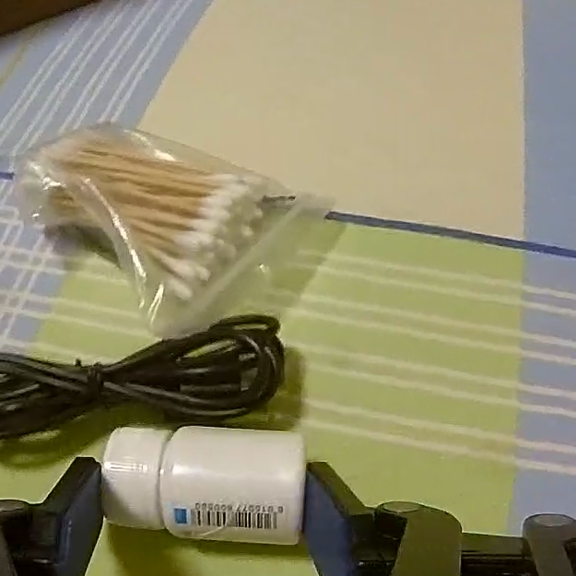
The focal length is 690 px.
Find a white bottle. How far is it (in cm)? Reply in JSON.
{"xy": [200, 482], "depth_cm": 13.6}
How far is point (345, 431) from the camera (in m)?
0.184
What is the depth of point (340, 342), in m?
0.200
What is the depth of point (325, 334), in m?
0.202
